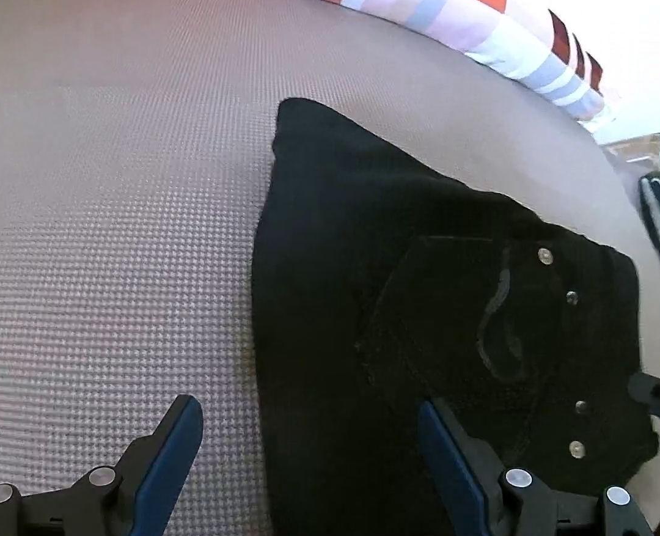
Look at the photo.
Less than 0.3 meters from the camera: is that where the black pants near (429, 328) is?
Yes
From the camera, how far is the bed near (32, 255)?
13.0 centimeters
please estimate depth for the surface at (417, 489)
11.6 centimeters
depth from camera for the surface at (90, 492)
5.7 centimeters
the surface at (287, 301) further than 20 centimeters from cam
No
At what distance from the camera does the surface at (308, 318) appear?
13.8 centimeters
